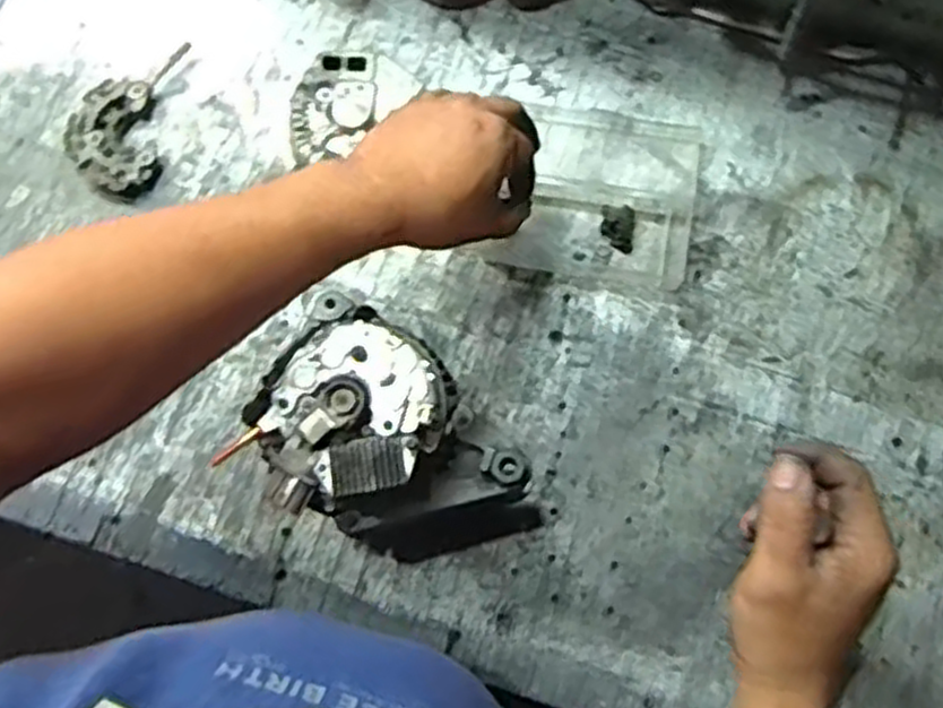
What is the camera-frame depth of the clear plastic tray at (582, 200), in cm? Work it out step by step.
Edges: (472, 246), (682, 283)
Real size across the view ≈ 17.0 cm
Size in the image = √((682 - 472)² + (283 - 246)²) = 213 px
Focal length ≈ 880 px
Depth = focal length · real size / size in the image = 880 · 17.0 / 213 = 70.2 cm
